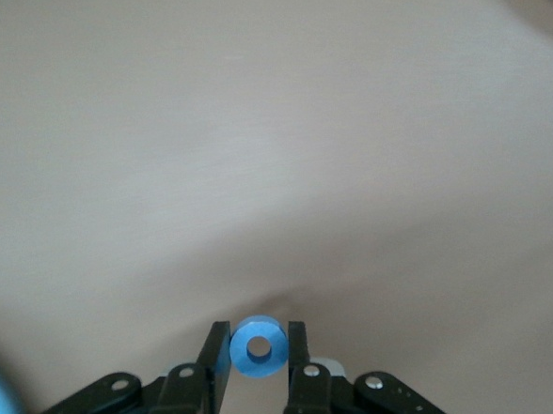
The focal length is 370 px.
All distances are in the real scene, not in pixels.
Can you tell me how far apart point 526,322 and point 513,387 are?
1.79 inches

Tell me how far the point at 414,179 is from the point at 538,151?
0.094 meters

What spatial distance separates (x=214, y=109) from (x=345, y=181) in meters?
0.098

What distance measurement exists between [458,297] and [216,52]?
23.2cm

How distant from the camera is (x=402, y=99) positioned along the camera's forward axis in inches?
9.70

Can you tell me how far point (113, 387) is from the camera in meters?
0.107

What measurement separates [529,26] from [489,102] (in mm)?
63

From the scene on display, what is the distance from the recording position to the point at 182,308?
9.23 inches

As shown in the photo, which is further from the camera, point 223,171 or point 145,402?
point 223,171

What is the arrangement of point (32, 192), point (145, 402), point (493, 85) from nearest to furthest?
point (145, 402) → point (32, 192) → point (493, 85)

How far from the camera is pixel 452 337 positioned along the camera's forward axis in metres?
0.247

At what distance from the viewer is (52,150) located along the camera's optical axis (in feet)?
0.755

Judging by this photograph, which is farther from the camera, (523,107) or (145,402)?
(523,107)

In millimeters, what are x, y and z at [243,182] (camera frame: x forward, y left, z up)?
(238, 22, 16)

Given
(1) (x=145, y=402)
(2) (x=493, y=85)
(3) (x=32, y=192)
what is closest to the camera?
(1) (x=145, y=402)

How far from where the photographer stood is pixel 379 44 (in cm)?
24.6

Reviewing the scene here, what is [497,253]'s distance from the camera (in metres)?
0.250

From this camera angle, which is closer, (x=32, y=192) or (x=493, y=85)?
(x=32, y=192)

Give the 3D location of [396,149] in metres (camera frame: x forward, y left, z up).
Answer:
(0.246, -0.081, 0.039)

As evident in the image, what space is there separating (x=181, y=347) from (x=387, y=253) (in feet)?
0.485

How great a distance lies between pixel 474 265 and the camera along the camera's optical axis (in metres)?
0.249

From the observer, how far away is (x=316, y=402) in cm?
9.7

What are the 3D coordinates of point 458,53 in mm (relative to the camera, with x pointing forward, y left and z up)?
(250, -126, 107)
